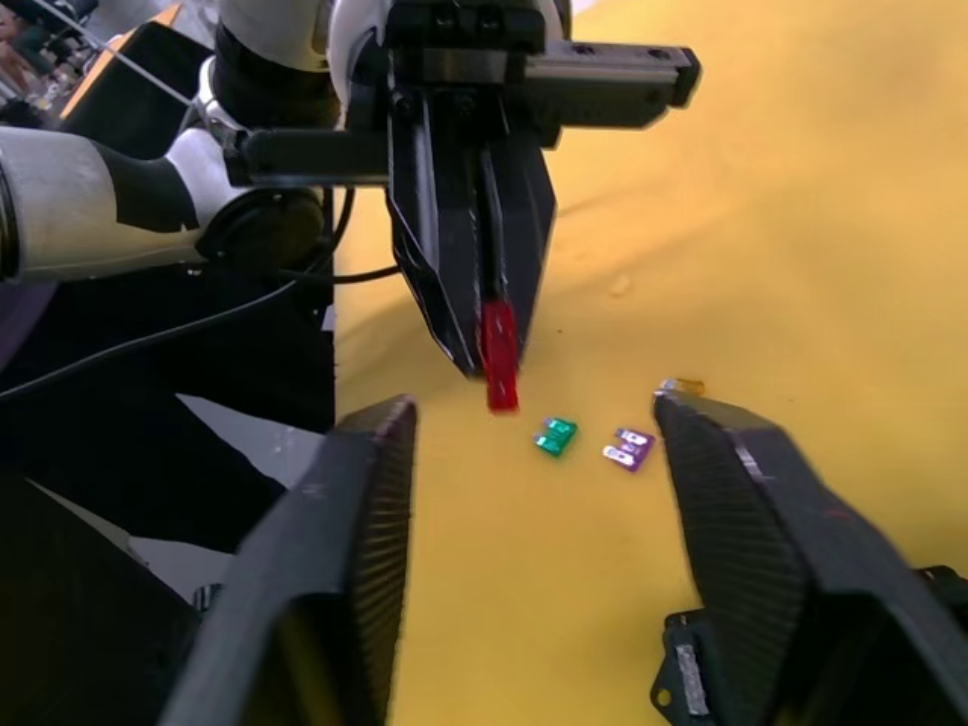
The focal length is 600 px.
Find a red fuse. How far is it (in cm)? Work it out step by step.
Location: (499, 328)
Edge pixels: (499, 300), (499, 412)
Span in pixels = 412 - 300 = 112 px
Actual span ≈ 2.0 cm
Depth = focal length × actual span / span in pixels = 600 × 2.0 / 112 = 10.7 cm
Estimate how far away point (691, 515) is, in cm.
8.7
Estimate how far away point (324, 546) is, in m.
0.060
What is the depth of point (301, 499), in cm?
6.5
